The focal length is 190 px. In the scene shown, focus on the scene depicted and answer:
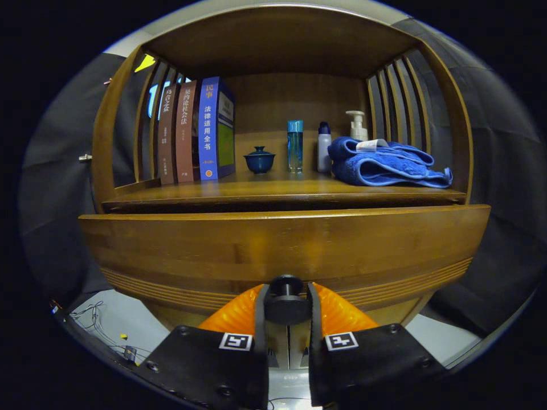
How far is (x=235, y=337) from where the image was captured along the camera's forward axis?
6.4 centimetres

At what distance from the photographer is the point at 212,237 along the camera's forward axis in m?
0.14

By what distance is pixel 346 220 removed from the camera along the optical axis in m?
0.13

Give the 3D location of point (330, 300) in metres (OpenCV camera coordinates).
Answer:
(0.037, 0.073, 0.105)

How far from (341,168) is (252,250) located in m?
0.22

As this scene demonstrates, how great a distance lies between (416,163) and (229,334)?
33.6cm

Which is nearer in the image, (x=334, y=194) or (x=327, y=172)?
(x=334, y=194)

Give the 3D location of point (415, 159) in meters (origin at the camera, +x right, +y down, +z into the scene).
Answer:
(0.228, -0.090, 0.232)

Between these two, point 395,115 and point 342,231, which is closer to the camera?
point 342,231

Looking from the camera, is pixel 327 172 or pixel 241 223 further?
pixel 327 172

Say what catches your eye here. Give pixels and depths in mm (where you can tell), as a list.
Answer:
- round dark knob (286, 296)
- wooden cabinet (286, 114): 502 mm
- dark cap (324, 128): 431 mm

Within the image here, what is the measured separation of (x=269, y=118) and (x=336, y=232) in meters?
0.49

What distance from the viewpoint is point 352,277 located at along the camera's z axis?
0.15 m

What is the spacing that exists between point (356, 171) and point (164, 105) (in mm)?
418

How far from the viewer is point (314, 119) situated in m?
0.50

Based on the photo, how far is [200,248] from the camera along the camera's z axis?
0.14m

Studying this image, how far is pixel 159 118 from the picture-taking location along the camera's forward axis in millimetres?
316

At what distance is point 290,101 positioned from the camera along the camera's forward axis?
48.9 cm
